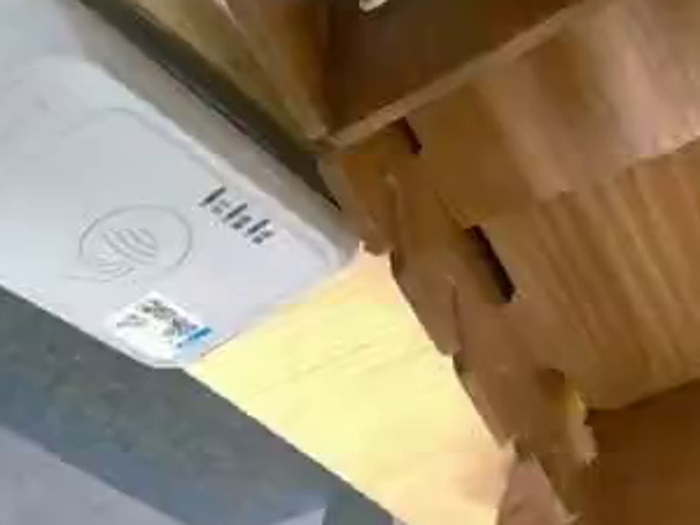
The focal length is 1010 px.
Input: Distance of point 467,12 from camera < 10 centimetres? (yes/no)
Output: No
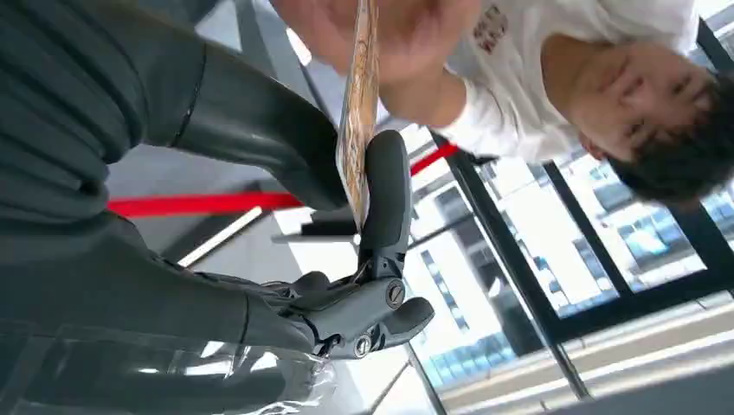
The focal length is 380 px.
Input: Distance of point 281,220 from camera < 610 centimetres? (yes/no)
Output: Yes
